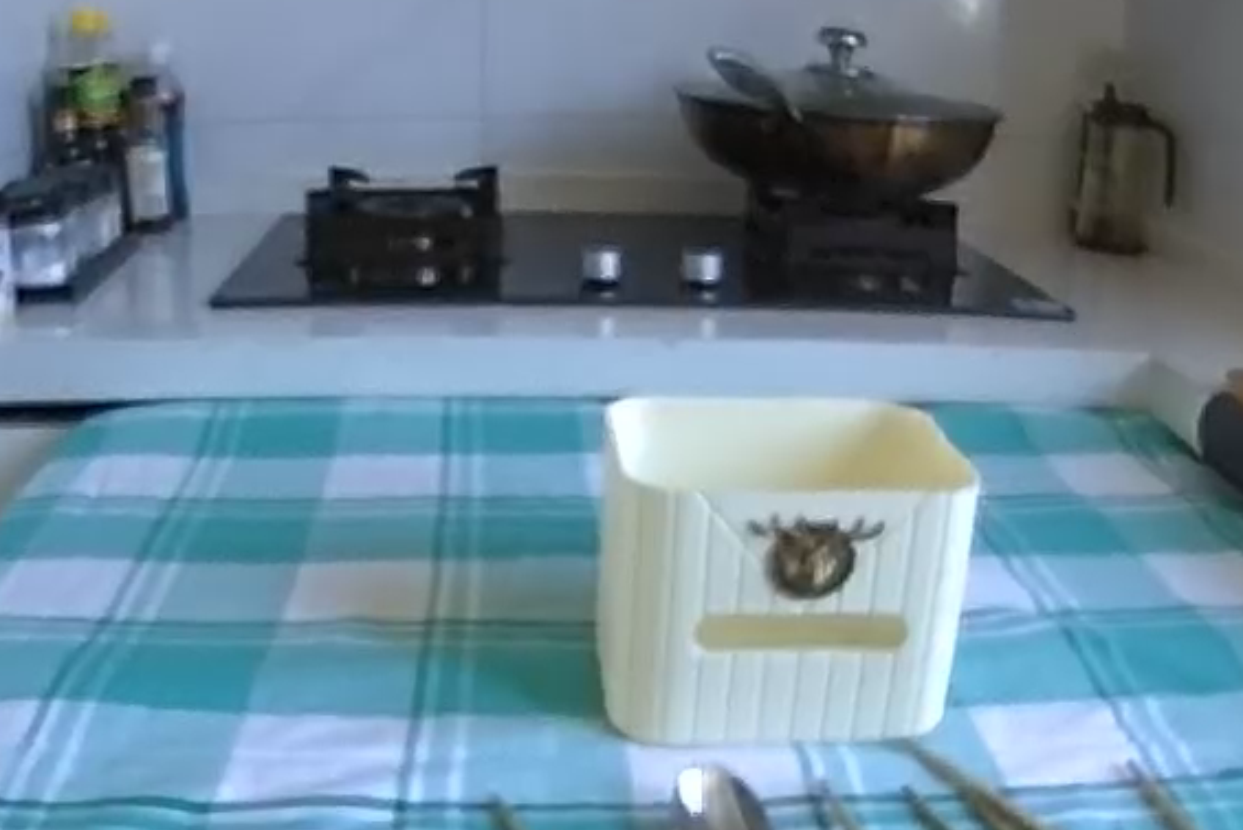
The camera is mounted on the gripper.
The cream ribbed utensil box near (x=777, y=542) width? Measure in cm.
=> Around 16.4 cm.
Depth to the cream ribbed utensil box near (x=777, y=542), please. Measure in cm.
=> Around 56.6 cm.
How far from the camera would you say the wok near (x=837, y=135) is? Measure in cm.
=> Around 113.2 cm.
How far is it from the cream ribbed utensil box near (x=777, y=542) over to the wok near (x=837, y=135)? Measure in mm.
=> Around 698 mm.
